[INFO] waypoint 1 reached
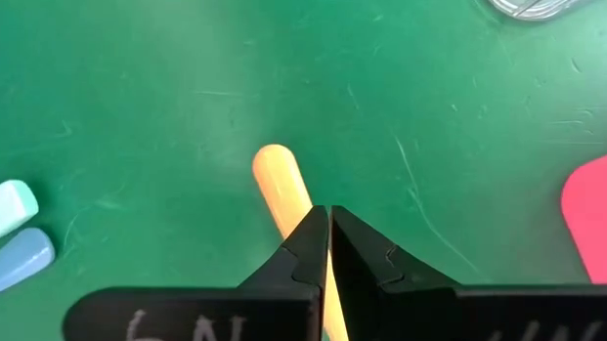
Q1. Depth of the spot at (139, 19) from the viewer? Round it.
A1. 15 centimeters

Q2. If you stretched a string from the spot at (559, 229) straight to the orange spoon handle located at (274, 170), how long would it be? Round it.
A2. 14 centimeters

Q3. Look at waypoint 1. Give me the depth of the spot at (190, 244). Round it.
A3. 16 centimeters

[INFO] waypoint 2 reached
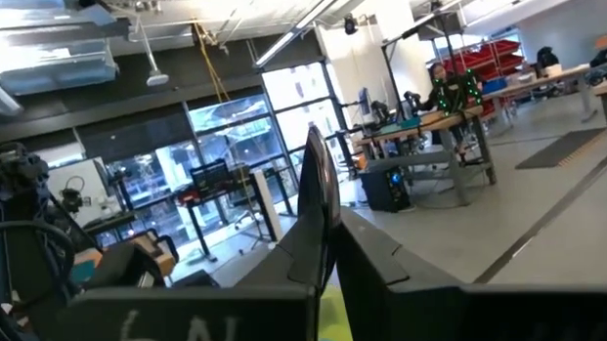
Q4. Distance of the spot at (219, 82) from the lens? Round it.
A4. 469 centimeters

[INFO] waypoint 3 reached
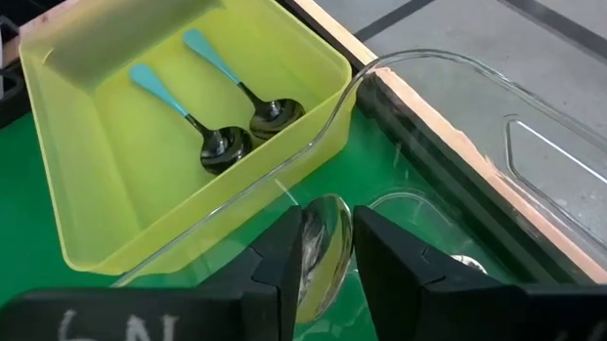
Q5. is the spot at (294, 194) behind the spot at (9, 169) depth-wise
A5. No

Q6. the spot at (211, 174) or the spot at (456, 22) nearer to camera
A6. The spot at (211, 174)

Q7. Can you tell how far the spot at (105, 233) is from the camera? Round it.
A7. 20 centimeters

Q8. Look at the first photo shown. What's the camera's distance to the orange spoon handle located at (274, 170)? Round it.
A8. 15 centimeters

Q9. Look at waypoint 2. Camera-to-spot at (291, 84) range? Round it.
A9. 512 centimeters

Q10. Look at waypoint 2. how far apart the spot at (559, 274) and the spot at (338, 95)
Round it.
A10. 389 centimeters

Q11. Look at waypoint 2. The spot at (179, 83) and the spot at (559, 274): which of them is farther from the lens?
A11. The spot at (179, 83)

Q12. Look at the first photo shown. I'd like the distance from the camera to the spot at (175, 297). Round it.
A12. 3 centimeters

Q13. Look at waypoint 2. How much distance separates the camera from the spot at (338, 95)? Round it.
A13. 505 centimeters

